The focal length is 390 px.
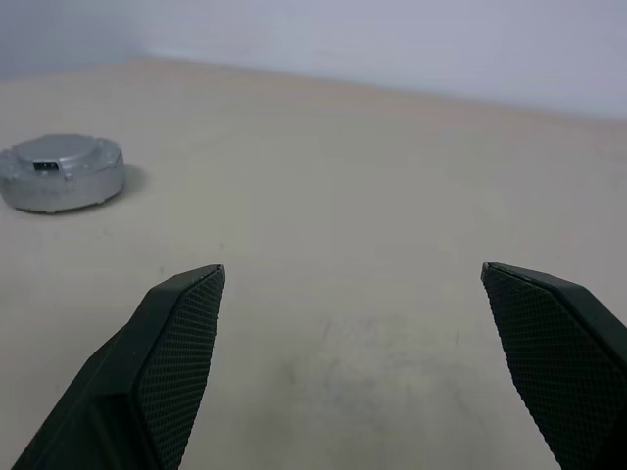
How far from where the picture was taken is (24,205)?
0.28m

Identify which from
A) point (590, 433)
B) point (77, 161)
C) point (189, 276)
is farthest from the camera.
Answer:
point (77, 161)

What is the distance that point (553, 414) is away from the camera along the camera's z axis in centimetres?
7.4

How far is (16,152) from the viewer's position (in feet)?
0.94

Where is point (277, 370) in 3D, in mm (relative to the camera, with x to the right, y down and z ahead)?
(-14, 63, 180)

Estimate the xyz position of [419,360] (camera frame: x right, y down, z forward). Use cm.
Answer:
(5.3, 6.0, 18.4)

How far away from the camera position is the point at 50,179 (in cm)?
28.0

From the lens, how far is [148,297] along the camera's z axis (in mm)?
76

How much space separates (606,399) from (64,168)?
33.2 cm

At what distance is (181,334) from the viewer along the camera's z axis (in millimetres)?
74

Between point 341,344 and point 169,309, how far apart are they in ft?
0.44

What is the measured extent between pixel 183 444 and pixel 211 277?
37 mm

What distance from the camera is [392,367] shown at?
7.17 inches

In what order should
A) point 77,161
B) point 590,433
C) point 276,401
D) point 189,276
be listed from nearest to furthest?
point 590,433
point 189,276
point 276,401
point 77,161

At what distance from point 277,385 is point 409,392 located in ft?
0.19

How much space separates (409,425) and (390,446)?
0.01 m

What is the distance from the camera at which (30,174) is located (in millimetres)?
278

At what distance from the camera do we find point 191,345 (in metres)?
0.08

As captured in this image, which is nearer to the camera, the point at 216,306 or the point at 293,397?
the point at 216,306

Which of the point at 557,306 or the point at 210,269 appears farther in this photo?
the point at 210,269

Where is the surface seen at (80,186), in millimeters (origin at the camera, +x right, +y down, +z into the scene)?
(-171, -37, 289)

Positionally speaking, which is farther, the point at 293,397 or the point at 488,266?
the point at 293,397
